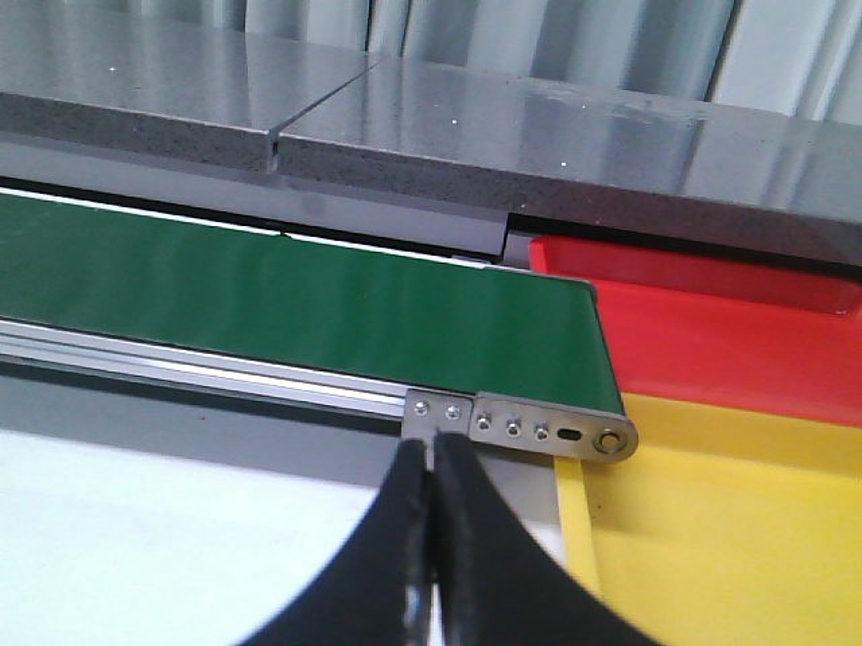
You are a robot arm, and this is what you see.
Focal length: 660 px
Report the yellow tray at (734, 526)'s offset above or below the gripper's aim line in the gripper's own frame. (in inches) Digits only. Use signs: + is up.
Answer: -6.5
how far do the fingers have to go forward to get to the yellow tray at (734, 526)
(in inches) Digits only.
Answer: 7.8
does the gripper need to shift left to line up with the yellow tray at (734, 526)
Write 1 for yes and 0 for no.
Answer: 0
